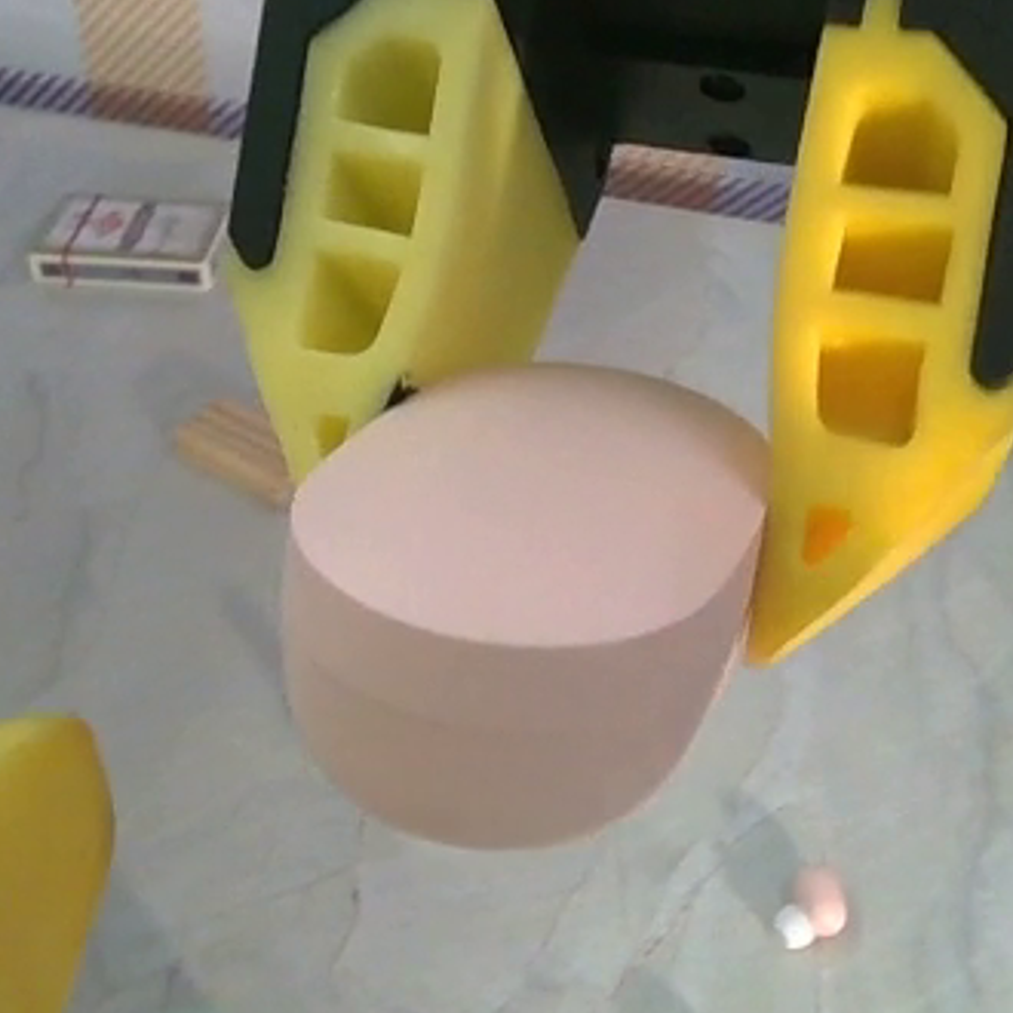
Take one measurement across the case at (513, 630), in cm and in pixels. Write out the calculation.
Physical span ~ 4.7 cm
Endpoints: (488, 846), (545, 364)
Span in the image = sqrt((545 - 488)**2 + (846 - 364)**2) = 485 px
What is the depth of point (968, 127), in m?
0.12
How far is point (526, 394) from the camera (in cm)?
12.3
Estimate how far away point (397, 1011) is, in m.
0.34
